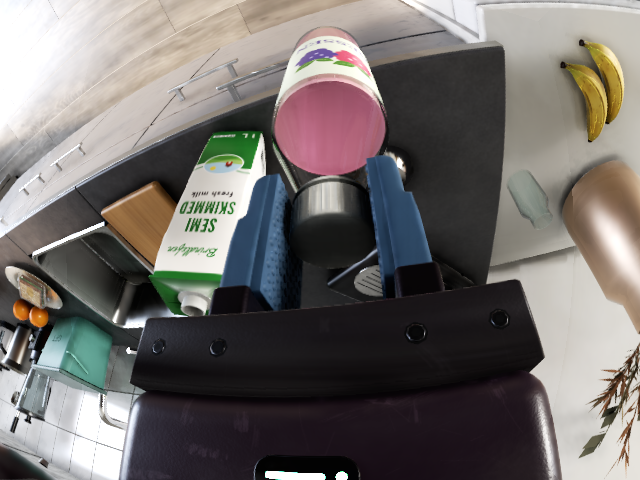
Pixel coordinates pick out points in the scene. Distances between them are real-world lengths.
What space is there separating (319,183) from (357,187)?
0.047 feet

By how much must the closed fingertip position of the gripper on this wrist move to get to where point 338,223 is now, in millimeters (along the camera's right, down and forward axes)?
(1, 10, -22)

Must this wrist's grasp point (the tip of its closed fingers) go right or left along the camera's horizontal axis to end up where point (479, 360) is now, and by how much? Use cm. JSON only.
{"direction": "right", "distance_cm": 2.5}

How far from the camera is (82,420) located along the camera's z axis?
2.699 feet

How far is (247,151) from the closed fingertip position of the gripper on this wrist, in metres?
0.251

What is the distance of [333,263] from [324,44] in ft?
0.508

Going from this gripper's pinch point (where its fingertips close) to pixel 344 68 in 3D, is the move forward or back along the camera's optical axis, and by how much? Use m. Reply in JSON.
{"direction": "forward", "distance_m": 0.026}

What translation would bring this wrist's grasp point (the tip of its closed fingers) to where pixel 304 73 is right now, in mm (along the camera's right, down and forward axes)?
(-13, -73, 26)

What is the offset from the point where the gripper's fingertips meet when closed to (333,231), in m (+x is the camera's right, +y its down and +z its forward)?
(0.000, 0.013, -0.019)

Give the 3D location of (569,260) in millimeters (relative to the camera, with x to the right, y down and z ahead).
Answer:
(680, 56, 698)

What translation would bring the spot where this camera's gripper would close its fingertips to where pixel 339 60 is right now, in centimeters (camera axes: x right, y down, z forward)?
(0.6, -8.7, 3.5)

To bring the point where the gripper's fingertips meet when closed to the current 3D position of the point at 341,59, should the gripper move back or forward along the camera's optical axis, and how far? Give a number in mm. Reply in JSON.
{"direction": "forward", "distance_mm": 37}

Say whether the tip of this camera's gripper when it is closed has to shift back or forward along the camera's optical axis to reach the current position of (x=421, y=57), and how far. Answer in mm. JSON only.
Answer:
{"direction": "forward", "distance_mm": 181}

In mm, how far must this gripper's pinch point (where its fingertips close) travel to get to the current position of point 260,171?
269

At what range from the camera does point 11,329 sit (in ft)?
3.368

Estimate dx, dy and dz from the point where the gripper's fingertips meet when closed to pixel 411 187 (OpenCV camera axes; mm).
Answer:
(127, -60, 320)

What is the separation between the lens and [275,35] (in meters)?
0.766

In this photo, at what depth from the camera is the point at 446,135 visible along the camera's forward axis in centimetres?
38.1

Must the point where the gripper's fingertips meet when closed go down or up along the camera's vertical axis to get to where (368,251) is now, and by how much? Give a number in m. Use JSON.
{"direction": "down", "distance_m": 0.020}
